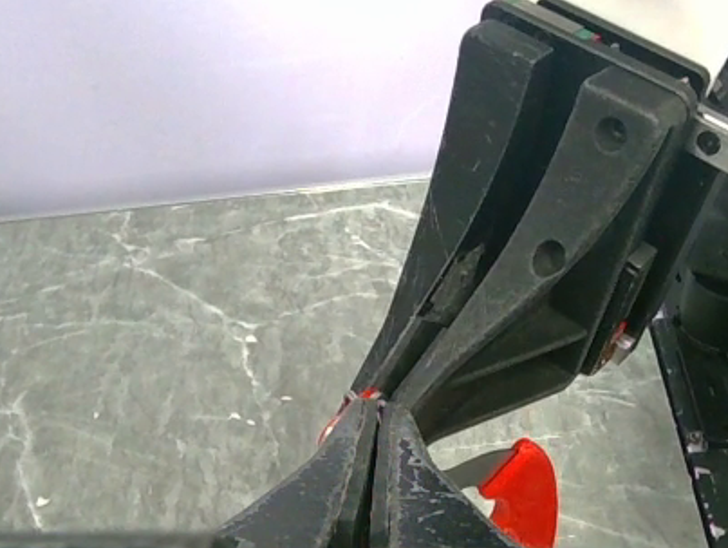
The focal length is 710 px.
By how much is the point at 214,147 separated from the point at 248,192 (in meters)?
0.058

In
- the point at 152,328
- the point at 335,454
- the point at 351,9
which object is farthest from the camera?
the point at 351,9

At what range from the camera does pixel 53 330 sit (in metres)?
0.644

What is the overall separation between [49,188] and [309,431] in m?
0.492

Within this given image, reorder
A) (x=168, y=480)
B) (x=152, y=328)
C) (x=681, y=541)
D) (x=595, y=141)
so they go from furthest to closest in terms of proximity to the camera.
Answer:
(x=152, y=328), (x=168, y=480), (x=681, y=541), (x=595, y=141)

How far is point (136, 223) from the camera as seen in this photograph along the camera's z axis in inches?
29.24

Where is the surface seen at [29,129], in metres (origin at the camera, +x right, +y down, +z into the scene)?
(-0.349, -0.150, 0.778)

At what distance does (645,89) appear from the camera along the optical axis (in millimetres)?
156

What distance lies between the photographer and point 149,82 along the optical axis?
732mm

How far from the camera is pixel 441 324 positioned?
0.613 ft

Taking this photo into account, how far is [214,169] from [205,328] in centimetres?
24.5

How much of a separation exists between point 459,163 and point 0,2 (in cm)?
65.6

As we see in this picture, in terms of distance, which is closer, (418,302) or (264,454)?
(418,302)

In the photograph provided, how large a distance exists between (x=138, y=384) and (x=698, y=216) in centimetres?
48.9

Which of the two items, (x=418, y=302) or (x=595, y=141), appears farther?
(x=418, y=302)

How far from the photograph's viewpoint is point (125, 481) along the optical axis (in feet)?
1.667

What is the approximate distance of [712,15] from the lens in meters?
0.156

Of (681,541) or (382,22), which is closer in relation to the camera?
(681,541)

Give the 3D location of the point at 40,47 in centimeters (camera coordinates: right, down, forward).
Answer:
(-30.9, -21.5, 71.6)

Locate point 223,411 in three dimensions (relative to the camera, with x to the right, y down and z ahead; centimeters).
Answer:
(-10.7, 10.5, 54.0)

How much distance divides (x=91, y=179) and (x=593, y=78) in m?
0.748

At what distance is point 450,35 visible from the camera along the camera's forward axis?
2.223 feet

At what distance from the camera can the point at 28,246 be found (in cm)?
74.6
